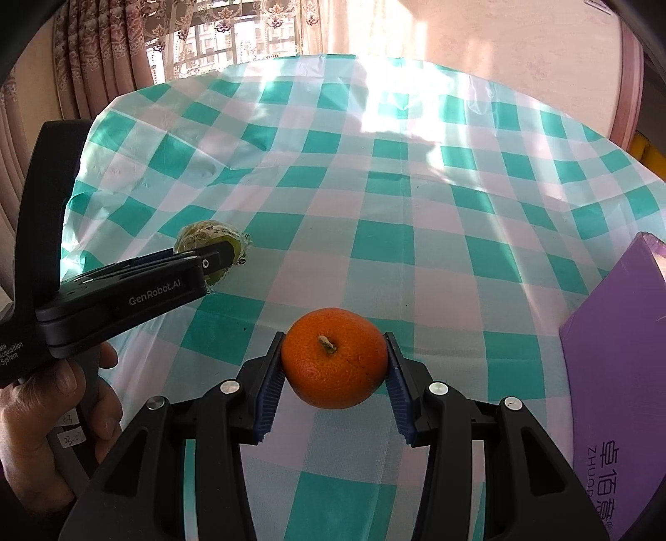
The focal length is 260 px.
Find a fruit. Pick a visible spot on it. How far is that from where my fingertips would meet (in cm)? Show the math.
Where the fingertips would meet: at (336, 346), depth ≈ 12.9 cm
Fruit: at (334, 353), depth ≈ 8.8 cm
Ahead = object depth - fingertip depth = 8.8 - 12.9 = -4.1 cm
Right of the fingertips ≈ -0.1 cm
Down from the fingertips ≈ -0.9 cm
Distance = sqrt(ahead^2 + right^2 + down^2) = sqrt((-4.1)^2 + (-0.1)^2 + (-0.9)^2) = 4.2 cm
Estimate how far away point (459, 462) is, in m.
0.04
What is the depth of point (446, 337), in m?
0.17
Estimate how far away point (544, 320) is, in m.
0.17
